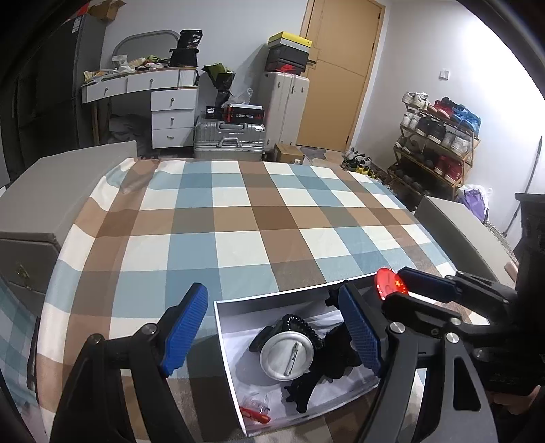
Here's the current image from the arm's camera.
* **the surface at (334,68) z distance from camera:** 63.4 inches
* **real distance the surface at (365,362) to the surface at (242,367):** 5.0 inches
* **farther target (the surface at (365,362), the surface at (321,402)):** the surface at (321,402)
